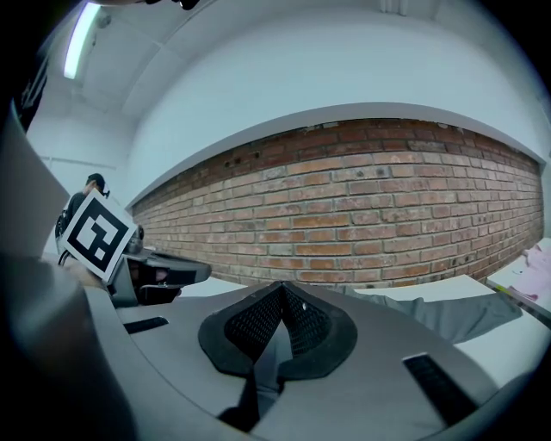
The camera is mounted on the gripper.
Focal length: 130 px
### Where along the depth axis is pixel (211, 170), counting from the camera, in cm? Say it as you would aloud.
Seventy-one centimetres

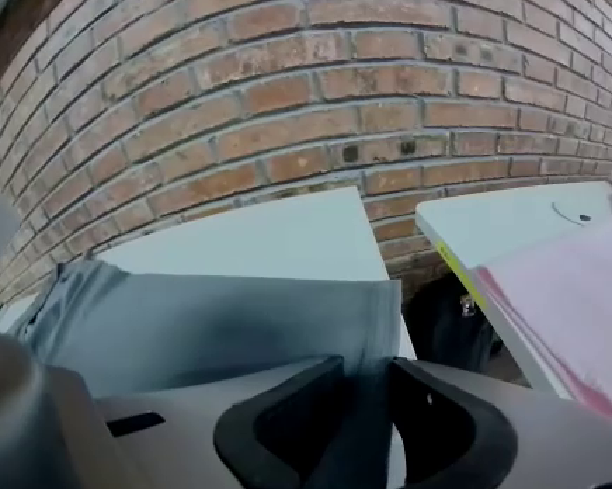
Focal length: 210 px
### Where along the depth axis is pixel (264, 125), counting from the camera, in cm? Say it as you would aloud.
Thirty-four centimetres

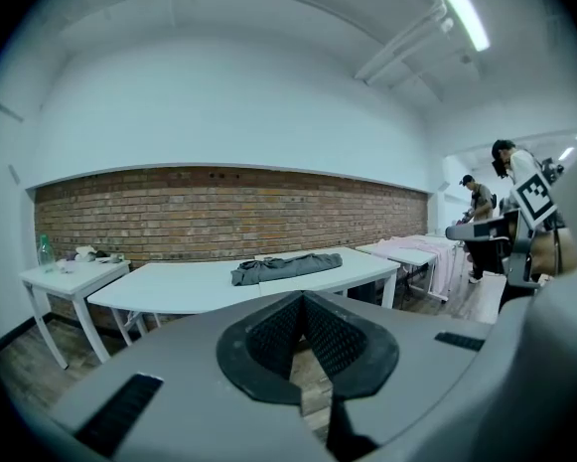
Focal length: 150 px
### Where along the depth axis is pixel (233, 255), counting from the camera, in cm? Say it as you would aloud.
One hundred twelve centimetres

